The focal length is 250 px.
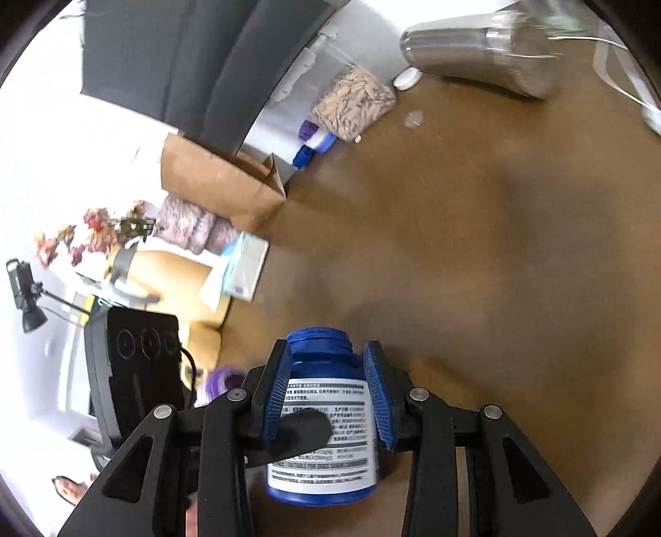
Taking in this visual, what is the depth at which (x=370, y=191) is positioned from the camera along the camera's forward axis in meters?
0.221

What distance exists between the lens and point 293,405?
0.363 ft

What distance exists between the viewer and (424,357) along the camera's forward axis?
127 millimetres

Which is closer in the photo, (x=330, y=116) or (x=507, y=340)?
(x=507, y=340)

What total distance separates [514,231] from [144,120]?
56.9 centimetres

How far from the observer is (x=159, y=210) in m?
0.486

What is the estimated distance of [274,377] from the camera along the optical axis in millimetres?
91

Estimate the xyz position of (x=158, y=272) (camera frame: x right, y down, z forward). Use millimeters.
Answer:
(-347, -16, 441)

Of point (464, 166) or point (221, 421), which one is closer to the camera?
point (221, 421)

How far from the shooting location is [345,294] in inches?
8.01

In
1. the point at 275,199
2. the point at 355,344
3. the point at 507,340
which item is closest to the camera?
the point at 507,340

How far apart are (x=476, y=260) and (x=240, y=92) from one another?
10.70 inches

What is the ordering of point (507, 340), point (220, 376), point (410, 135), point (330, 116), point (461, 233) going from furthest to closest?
point (220, 376) > point (330, 116) > point (410, 135) > point (461, 233) > point (507, 340)

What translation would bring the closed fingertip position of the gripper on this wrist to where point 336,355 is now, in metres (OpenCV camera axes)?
(0.004, 0.004, 0.002)

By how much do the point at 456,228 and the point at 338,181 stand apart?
0.181 meters

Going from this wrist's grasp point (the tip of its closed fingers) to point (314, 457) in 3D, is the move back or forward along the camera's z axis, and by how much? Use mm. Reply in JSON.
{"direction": "back", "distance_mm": 36}

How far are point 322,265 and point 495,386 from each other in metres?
0.190

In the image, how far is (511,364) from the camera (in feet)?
0.282

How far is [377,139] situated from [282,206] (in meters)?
0.235

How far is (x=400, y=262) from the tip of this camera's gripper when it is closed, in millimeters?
77

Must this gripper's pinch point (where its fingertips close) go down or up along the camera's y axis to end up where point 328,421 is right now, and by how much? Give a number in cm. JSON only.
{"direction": "down", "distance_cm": 2.5}

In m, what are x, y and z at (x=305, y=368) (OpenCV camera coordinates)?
(-0.011, 0.045, 0.124)

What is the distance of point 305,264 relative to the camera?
0.919 ft

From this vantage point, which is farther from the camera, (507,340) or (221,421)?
(507,340)

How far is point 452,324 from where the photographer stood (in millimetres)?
119

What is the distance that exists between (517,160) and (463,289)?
86mm

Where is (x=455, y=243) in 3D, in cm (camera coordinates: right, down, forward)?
(7.4, -2.1, 13.3)
